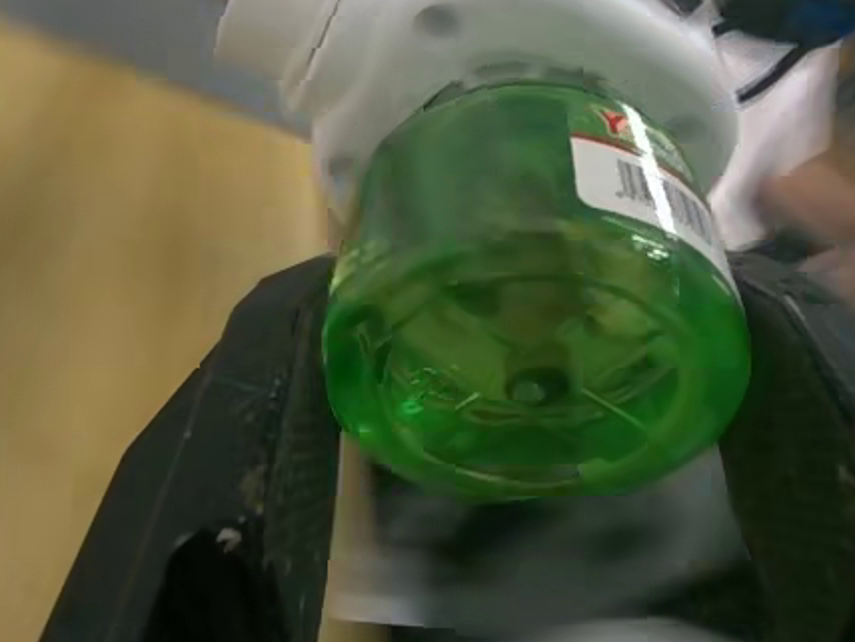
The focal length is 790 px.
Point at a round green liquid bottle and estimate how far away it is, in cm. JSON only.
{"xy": [538, 333], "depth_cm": 7.6}
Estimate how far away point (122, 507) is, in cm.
6.1
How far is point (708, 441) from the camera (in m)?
0.08
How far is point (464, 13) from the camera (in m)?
0.10
